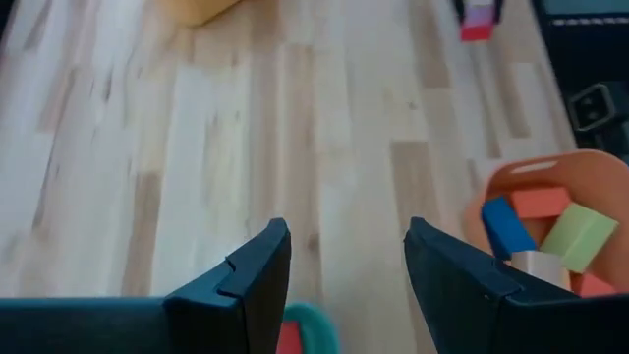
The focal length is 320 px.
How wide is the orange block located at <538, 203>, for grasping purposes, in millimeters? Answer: 30 mm
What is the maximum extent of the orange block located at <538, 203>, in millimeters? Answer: 62 mm
